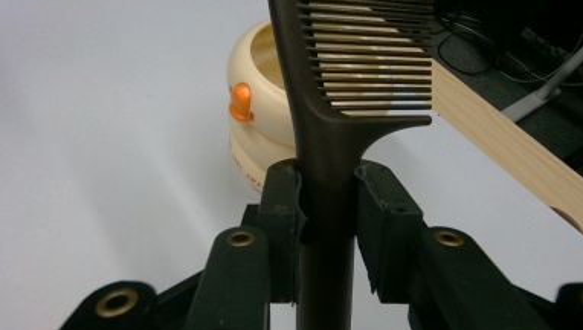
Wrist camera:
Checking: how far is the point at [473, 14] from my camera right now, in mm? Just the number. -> 1723
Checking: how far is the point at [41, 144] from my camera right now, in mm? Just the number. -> 253
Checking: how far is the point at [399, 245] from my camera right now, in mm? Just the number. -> 73
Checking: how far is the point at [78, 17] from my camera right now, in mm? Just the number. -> 342
